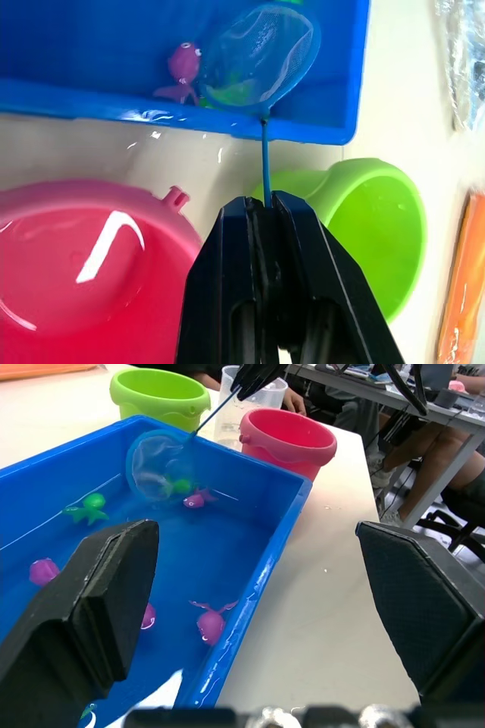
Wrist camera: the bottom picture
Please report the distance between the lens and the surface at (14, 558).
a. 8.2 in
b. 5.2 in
a

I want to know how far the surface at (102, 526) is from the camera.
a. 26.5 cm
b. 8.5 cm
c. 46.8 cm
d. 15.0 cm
a

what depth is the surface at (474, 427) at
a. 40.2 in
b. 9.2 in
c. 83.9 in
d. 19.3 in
a

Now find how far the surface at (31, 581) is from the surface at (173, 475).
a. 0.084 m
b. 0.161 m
b

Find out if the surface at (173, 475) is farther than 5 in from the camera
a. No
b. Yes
b

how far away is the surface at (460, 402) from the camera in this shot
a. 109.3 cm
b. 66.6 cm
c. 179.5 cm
a

